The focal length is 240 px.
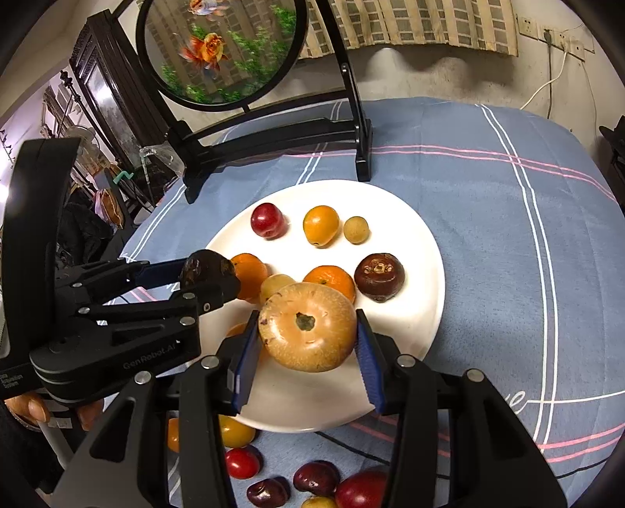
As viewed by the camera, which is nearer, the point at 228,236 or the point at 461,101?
the point at 228,236

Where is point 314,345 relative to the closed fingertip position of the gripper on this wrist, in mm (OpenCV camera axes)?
(1, 0, -36)

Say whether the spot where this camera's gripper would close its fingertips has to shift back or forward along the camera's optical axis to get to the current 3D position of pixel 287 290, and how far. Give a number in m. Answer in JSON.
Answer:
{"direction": "back", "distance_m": 0.021}

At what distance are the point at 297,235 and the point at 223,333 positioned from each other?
0.440ft

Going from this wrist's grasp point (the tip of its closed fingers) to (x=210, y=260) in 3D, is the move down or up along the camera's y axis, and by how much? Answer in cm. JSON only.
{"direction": "up", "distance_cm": 3.3}

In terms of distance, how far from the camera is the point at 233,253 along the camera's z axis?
27.7 centimetres

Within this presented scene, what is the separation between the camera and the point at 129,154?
4.080ft

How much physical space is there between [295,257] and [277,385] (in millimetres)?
130

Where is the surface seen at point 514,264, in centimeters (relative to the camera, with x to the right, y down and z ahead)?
(18.8, 0.8, 16.0)

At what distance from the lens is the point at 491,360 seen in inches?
5.19

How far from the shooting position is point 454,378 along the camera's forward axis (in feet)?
0.222

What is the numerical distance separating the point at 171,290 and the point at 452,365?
0.331 meters

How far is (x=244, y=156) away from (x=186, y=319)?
37.6cm

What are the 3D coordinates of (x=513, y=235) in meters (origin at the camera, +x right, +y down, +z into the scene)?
(0.202, -0.020, 0.173)

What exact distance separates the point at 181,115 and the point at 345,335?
1.578m

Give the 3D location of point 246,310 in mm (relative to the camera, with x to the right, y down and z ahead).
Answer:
(-64, 56, 234)

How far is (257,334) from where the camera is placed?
4.10 inches

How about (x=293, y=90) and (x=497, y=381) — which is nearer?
(x=497, y=381)

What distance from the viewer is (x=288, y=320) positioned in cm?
10.0

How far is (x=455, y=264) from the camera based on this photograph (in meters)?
0.188

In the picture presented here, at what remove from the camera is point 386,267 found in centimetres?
18.6

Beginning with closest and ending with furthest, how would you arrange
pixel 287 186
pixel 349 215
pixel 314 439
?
pixel 314 439 → pixel 349 215 → pixel 287 186

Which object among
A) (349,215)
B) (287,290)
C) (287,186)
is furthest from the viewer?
(287,186)

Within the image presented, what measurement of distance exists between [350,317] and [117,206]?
2.038 m

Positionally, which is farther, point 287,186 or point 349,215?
point 287,186

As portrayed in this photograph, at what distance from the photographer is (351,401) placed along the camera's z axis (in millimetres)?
139

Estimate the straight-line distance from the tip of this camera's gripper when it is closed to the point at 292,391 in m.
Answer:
0.085
